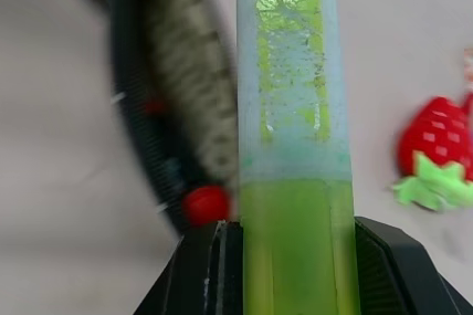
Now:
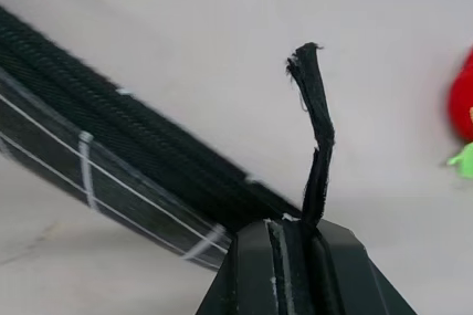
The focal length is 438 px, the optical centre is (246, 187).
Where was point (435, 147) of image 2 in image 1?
[382, 175]
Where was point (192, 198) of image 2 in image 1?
moved
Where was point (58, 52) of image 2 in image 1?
moved
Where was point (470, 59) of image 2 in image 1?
[420, 114]
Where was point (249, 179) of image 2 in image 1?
moved
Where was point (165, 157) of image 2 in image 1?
moved
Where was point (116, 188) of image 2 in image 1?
on the gripper
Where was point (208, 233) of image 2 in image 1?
on the gripper
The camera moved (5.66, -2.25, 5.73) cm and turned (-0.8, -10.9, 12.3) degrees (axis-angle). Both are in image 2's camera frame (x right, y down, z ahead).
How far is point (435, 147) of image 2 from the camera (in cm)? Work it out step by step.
Match in image 1: (382, 175)
Lens distortion: small
Corrected for the turn = (382, 175) rotated by (0.8, 10.9, -12.3) degrees = (473, 127)
Disparity in x = 473 - 435 = 38 px
Pixels from centre = 473 - 246 = 227 px
Depth = (focal length * move right - pixels from centre * move ahead) / disparity = (438 * 5.66 - 227 * 5.73) / 38 = (2479.08 - 1300.71) / 38 = 1178.37 / 38 = 31.0 cm
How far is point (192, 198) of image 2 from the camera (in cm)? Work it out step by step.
Match in image 1: it moved, so can't triangulate
Estimated depth ~ 10.5 cm
